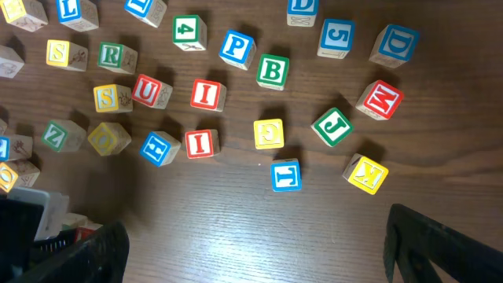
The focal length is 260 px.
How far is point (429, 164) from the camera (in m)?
0.275
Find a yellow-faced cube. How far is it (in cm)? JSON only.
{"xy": [268, 128], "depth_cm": 27.0}
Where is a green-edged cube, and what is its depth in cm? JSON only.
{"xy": [332, 126], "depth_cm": 25.9}
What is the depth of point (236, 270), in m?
0.314
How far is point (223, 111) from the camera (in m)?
0.307
